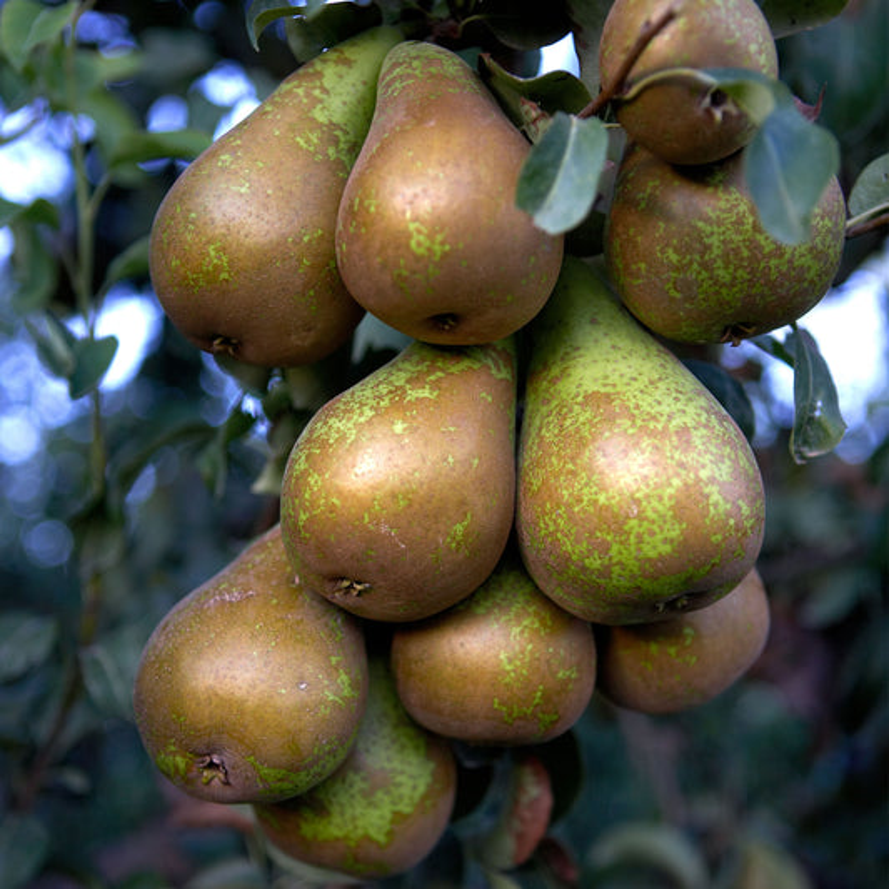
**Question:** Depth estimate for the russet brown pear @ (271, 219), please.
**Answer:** 15 inches

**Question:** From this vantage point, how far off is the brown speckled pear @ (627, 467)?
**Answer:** 15 inches

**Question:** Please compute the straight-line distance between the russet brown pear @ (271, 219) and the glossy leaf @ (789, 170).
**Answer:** 6 inches

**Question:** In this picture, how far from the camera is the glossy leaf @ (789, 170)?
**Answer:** 13 inches

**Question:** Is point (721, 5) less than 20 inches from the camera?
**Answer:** yes

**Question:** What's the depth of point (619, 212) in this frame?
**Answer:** 15 inches

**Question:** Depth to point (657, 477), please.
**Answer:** 14 inches

